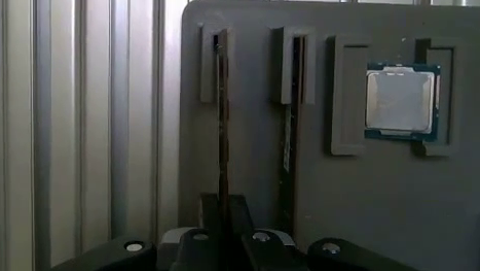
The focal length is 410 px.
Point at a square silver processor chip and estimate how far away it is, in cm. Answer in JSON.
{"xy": [401, 104], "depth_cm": 19.5}
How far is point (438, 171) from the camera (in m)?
0.21
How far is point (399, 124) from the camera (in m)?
0.20
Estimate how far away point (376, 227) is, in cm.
20.7
